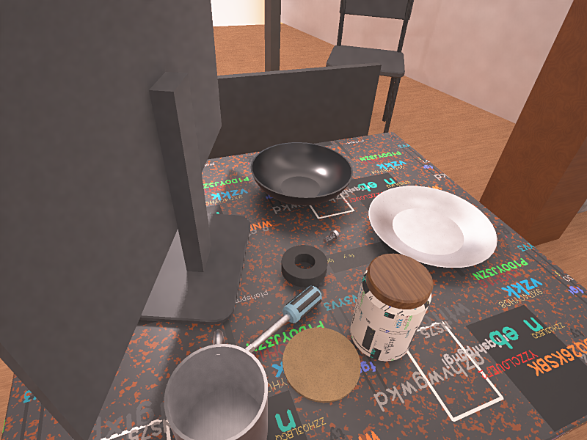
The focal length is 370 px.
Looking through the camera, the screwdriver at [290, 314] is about 47.9 centimetres away.
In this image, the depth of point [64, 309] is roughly 25.6 centimetres.
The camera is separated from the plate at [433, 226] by 65.6 centimetres.
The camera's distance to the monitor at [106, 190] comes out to 30.1 centimetres.
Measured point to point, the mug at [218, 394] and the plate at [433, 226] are 45.2 centimetres apart.
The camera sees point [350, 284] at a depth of 55.0 centimetres.
